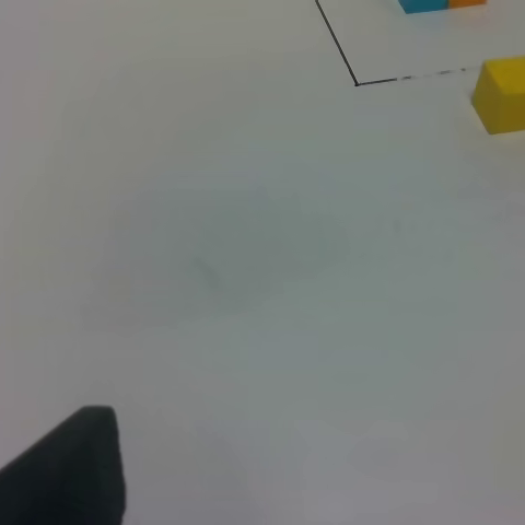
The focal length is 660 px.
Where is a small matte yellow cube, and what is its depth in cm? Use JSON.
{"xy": [513, 90], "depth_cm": 48.2}
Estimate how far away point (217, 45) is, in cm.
54.9
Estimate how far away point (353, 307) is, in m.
0.406
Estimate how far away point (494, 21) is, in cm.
59.5
